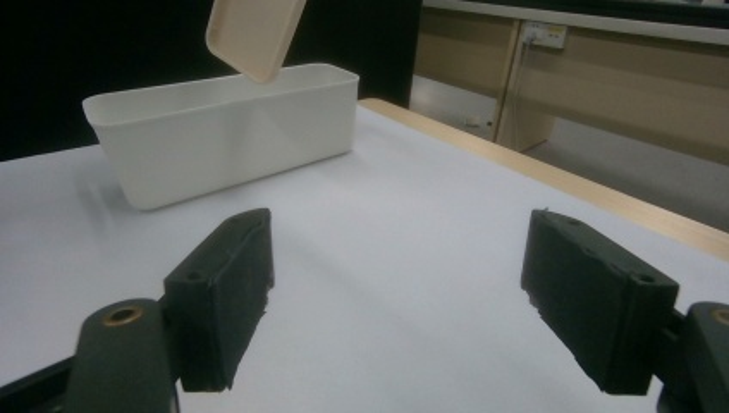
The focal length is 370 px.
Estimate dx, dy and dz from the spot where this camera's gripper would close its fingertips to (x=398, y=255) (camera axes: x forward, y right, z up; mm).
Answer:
(206, 21, -33)

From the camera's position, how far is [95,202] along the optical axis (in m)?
0.375

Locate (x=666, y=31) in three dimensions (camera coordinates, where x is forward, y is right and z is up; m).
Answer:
(1.224, 1.002, 0.581)

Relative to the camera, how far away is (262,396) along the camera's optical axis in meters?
0.214

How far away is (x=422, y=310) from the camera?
0.882 ft

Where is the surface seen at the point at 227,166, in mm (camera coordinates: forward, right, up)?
(384, -139, 43)

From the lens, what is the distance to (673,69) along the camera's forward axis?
125.6 cm

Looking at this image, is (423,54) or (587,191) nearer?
(587,191)

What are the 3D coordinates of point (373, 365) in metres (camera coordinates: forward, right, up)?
(0.232, 0.007, -0.098)

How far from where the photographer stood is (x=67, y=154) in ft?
1.509

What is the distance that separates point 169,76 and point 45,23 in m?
0.214

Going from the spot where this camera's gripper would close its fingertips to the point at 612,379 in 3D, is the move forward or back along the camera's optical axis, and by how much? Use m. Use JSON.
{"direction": "back", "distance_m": 0.038}

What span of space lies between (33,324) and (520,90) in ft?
5.992

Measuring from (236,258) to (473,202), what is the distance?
13.65 inches

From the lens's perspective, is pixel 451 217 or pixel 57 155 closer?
pixel 451 217

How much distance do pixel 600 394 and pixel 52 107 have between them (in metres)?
0.916

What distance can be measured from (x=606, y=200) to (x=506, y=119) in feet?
4.910

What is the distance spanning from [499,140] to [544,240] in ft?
6.296

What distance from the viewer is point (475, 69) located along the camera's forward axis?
179.6 centimetres

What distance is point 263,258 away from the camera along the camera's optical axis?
0.091 metres

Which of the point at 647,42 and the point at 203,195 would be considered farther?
the point at 647,42

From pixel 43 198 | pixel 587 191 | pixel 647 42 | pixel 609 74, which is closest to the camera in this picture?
pixel 43 198

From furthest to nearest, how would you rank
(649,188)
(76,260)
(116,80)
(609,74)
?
(649,188)
(609,74)
(116,80)
(76,260)

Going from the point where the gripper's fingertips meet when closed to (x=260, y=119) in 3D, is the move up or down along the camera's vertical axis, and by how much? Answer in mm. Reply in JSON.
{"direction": "up", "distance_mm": 98}

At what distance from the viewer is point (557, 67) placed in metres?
1.530

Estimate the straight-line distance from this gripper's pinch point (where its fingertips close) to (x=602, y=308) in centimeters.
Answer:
5.6

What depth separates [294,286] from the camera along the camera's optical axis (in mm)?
286
